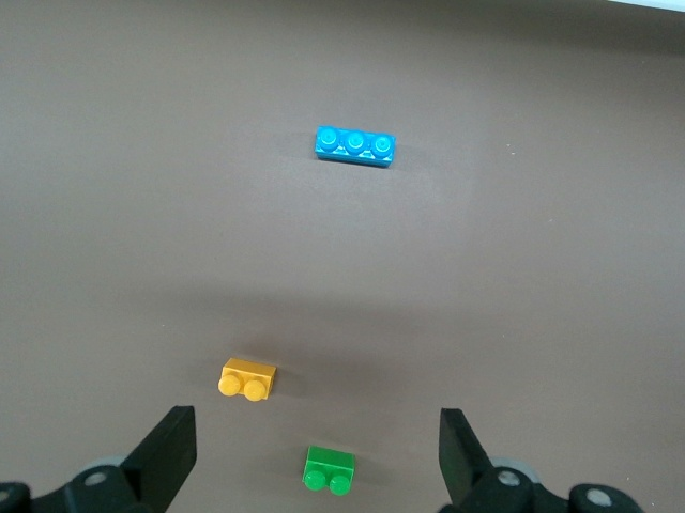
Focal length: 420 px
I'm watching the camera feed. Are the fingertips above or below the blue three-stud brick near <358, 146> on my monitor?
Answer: Below.
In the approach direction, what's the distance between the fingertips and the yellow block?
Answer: 344 mm.
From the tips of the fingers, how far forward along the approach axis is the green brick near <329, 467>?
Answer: 347 mm.
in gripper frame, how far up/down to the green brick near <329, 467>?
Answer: Down by 235 mm.
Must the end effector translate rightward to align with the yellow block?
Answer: No.
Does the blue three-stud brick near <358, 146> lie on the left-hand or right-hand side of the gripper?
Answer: Right.
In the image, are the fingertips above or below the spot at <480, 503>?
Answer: Above.
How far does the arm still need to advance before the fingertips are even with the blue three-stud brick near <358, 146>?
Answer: 339 mm.
